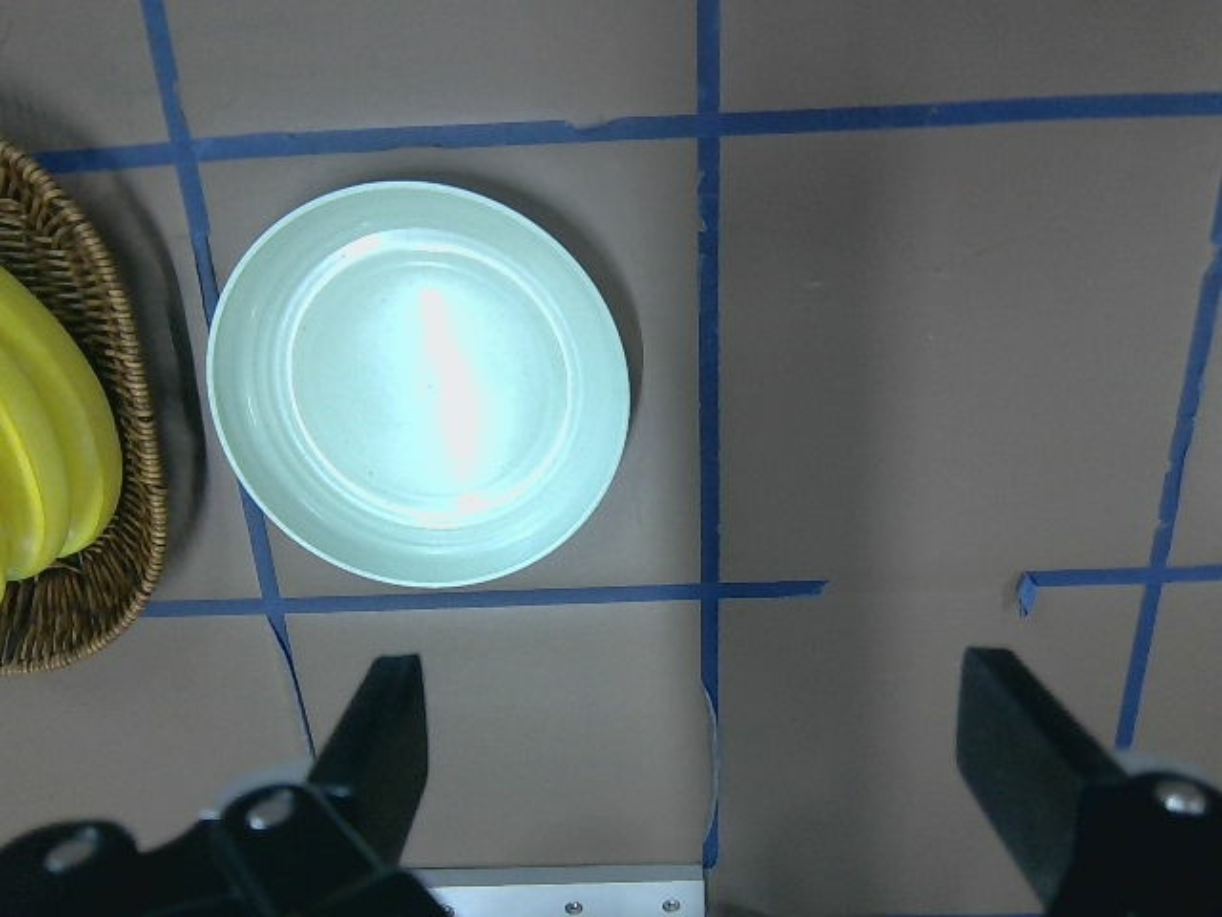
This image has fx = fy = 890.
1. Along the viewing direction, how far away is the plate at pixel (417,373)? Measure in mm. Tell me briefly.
Measured from the camera, the plate at pixel (417,373) is 434 mm away.
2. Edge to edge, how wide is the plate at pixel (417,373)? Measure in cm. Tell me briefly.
The real width of the plate at pixel (417,373) is roughly 19.6 cm.
